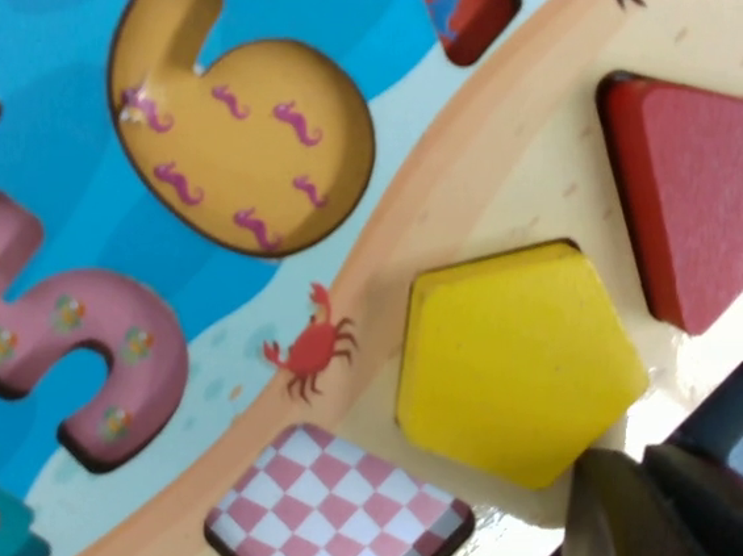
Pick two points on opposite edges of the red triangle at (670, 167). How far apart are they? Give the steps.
Physical size ≈ 3.3 cm
Opposite edges: (670, 83), (670, 322)
Size in pixels = 322 - 83 = 239 px
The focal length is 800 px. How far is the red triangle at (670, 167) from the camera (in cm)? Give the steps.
Distance from the camera = focal length · physical size / size in pixels = 800 · 3.3 / 239 = 11.0 cm
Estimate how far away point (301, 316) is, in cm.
11.4
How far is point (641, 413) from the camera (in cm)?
12.4
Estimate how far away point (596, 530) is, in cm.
10.1
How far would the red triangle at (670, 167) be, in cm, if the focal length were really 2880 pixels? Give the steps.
Distance from the camera = focal length · physical size / size in pixels = 2880 · 3.3 / 239 = 39.8 cm
